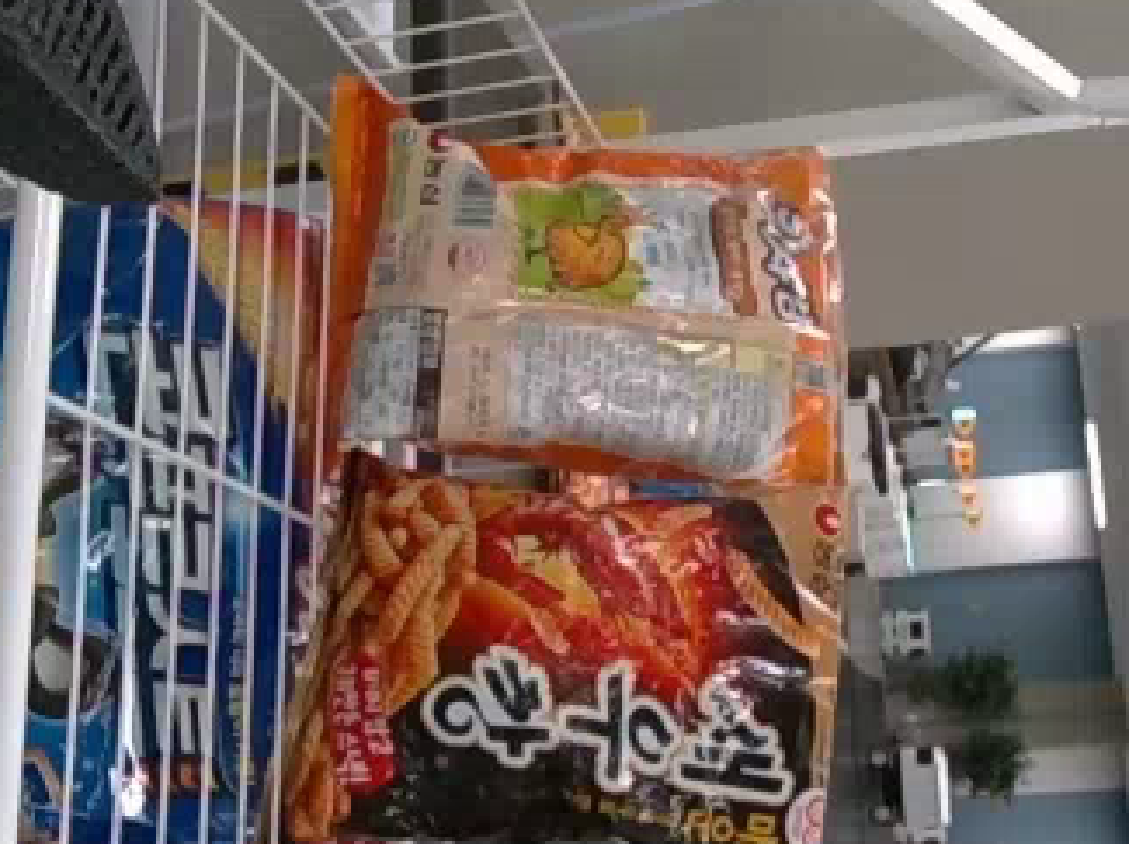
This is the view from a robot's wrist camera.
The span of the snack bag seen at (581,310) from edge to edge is 5 inches.
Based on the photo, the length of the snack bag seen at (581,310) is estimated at 8 inches.
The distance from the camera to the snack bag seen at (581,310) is 21 inches.
